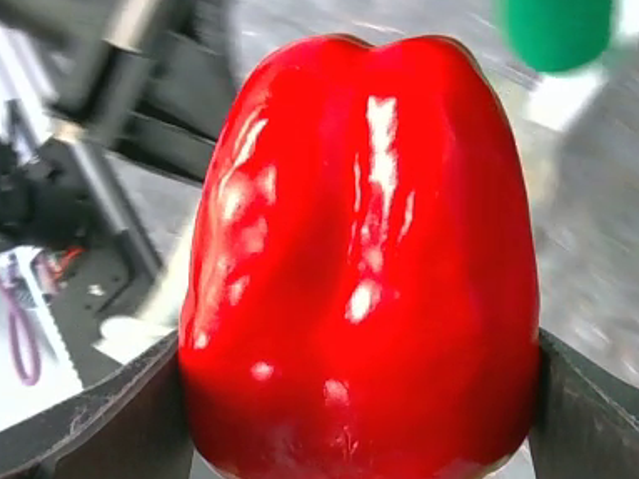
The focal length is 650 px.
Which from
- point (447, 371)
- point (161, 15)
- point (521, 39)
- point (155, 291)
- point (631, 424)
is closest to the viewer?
point (631, 424)

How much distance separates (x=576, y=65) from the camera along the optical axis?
24.0cm

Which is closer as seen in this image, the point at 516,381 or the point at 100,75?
the point at 516,381

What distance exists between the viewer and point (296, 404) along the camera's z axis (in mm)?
117

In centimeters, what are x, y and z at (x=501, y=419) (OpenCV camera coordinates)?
(3.4, 3.3, 11.7)

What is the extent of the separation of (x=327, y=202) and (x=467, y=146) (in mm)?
26

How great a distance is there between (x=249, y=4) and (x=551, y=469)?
0.558 meters

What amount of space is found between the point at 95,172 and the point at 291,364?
0.589 meters

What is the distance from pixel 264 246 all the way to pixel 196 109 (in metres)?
0.195

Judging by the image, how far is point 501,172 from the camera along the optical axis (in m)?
0.115

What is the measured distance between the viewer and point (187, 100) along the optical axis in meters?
0.292

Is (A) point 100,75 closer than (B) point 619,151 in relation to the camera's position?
Yes

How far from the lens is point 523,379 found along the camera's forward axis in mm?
119

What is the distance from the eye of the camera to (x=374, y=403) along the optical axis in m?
0.112

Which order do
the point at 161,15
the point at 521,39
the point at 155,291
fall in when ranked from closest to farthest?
the point at 521,39 < the point at 161,15 < the point at 155,291

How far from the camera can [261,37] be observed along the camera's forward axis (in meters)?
0.590

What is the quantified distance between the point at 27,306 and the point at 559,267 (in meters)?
0.522

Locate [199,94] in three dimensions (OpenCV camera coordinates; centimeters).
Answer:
(-5.2, -6.3, 29.0)

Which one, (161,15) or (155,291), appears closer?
(161,15)

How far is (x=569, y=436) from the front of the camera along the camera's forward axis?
10.9 centimetres

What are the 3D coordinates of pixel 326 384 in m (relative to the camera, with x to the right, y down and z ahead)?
(0.001, 0.026, 0.115)

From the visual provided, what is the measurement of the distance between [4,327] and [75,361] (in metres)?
0.117

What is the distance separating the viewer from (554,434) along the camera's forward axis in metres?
0.118
